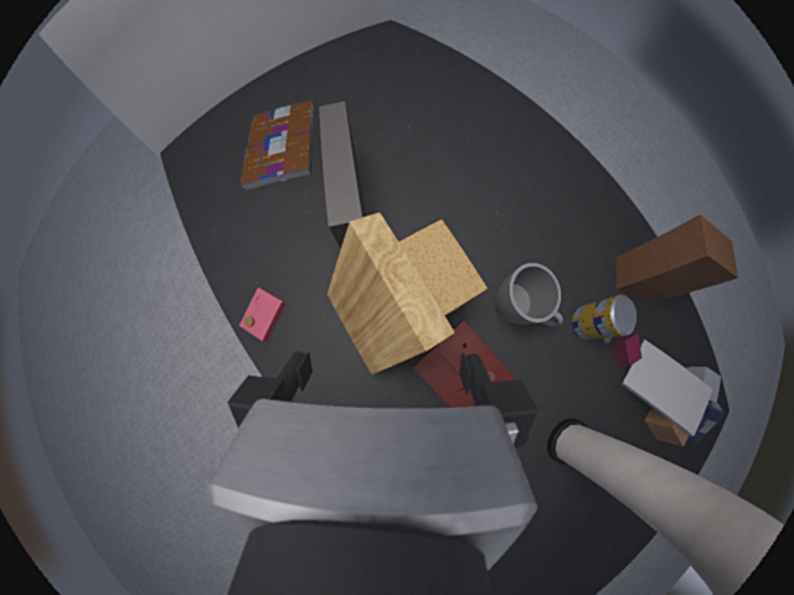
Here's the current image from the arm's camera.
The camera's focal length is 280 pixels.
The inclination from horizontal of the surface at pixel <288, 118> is 0 degrees.
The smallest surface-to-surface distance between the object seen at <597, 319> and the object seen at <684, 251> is 0.09 meters.
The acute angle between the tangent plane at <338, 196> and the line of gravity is 90 degrees.
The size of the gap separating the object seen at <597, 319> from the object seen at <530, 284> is 0.06 meters.
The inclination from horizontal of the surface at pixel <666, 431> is 89 degrees.
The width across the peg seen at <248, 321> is 0.02 meters.
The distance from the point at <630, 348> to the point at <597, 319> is 0.15 meters.
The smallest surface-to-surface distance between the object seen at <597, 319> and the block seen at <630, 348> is 0.06 meters.
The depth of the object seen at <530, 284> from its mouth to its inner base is 0.09 meters.
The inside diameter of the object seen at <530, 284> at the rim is 0.08 meters.
